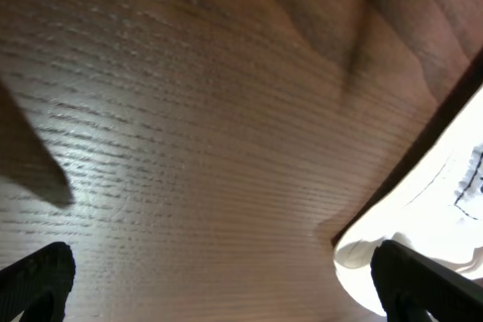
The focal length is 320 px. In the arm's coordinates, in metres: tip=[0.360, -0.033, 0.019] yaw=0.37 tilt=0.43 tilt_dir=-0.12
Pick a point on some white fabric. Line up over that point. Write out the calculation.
White fabric: at (482, 167)
Spot straight below the gripper: (190, 188)
Error right in the image ≈ 0.139 m
Error up in the image ≈ -0.016 m, after correcting for the viewing angle (in raw pixels, the point is above the landing spot)
Image right, in the arm's axes = (cos(yaw), sin(yaw)) = (cos(0.37), sin(0.37)) = (0.932, 0.362)
Image up, in the arm's axes = (-sin(yaw), cos(yaw)) = (-0.362, 0.932)
Move = error right × image right + error up × image up = 0.139 × (0.932, 0.362) + (-0.016) × (-0.362, 0.932) = (0.135, 0.035) m
New position = tip + move = (0.360, -0.033) + (0.135, 0.035) = (0.495, 0.002) m
Length of the move = √(0.135² + 0.035²) = 0.139 m
Lined up before moving (within 0.02 m)? 0.139 ≥ 0.02, so no
